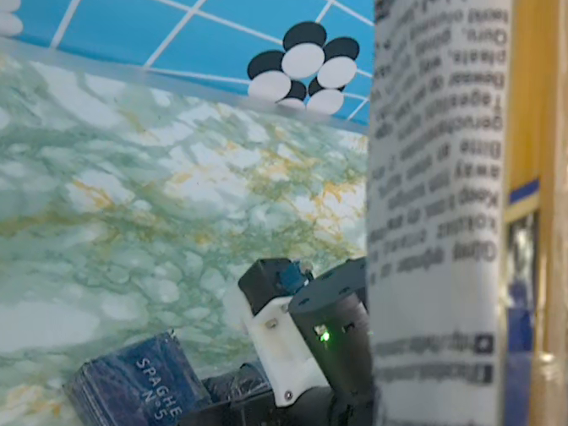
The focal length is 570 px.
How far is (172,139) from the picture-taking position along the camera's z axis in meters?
0.678

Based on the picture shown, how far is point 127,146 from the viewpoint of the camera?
2.118 ft

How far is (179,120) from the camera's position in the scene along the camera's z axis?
0.703 m

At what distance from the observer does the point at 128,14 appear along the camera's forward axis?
687 millimetres

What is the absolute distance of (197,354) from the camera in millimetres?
549

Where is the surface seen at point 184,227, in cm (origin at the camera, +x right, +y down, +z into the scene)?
(-8.1, 1.4, 62.2)

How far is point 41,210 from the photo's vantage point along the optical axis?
0.561 m

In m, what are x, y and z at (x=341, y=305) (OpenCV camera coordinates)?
(0.031, 0.045, 0.307)

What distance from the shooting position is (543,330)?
5.1 cm

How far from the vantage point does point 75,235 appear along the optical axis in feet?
1.843
